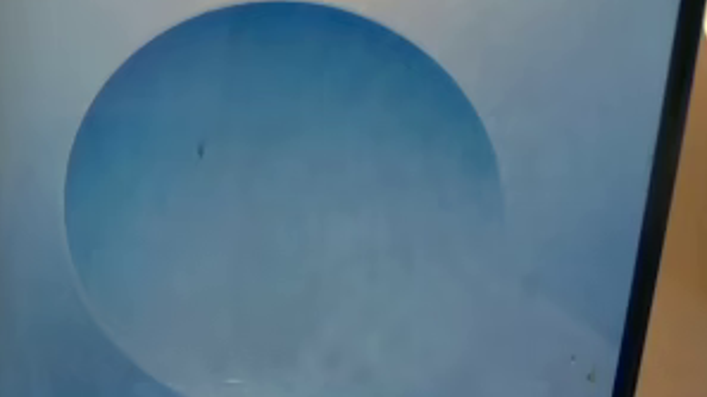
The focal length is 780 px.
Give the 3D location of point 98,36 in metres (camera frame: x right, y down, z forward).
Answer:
(-0.024, -0.015, 0.070)

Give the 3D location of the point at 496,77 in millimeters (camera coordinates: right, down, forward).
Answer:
(13, -11, 74)

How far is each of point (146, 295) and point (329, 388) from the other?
0.022 m

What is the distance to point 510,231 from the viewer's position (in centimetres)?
7.8

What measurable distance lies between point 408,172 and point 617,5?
0.080ft

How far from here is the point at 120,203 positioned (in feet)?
0.245

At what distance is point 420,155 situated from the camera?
76 mm

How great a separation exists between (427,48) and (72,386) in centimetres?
5.1

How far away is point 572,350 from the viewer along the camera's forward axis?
8.3 centimetres

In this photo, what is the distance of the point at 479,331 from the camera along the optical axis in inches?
3.21

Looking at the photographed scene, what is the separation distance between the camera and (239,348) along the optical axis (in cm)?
8.0

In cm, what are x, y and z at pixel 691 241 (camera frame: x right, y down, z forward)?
(38.9, 5.0, 92.5)

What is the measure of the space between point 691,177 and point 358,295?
923mm

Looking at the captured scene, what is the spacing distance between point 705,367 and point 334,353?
0.968 meters

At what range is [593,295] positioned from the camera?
8.1cm

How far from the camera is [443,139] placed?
2.96 inches

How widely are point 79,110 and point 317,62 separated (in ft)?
0.076

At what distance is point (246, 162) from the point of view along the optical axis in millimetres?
75
